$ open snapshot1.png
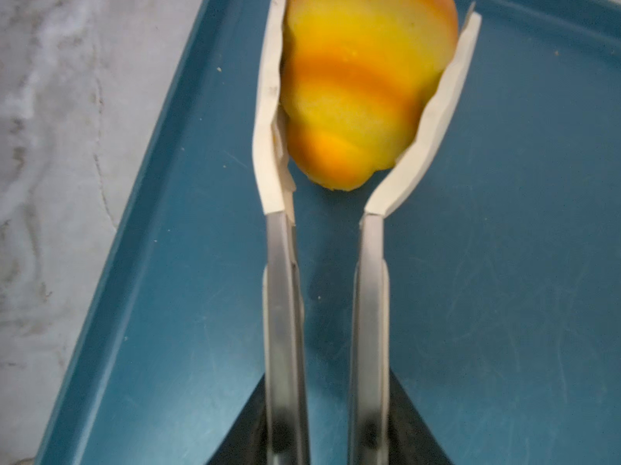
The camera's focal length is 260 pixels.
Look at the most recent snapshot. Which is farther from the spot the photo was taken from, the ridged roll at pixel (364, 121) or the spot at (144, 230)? The spot at (144, 230)
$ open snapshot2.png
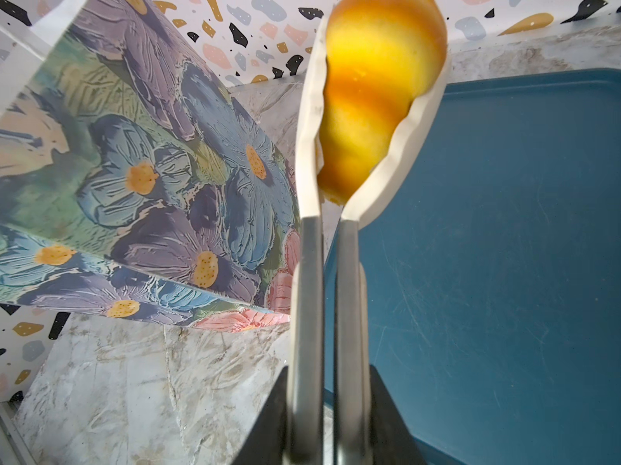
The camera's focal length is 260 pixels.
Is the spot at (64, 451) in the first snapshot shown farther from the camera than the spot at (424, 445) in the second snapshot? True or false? False
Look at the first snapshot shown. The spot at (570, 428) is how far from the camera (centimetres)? 10.8 cm
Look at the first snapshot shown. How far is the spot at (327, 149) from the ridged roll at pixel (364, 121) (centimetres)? 1.6 cm
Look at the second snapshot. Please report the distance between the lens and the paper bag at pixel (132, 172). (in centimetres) 16.4 cm
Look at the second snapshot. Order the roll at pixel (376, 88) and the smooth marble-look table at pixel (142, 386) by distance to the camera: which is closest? The roll
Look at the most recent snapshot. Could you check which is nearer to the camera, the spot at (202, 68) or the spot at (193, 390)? The spot at (202, 68)
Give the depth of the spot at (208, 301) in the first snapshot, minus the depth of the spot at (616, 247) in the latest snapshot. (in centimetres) -7.7 cm
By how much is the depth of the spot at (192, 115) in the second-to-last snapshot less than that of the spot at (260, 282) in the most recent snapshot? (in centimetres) 13.6 cm
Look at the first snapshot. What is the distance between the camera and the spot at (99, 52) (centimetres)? 13.6 cm
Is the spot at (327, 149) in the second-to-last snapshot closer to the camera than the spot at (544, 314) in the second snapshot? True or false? True
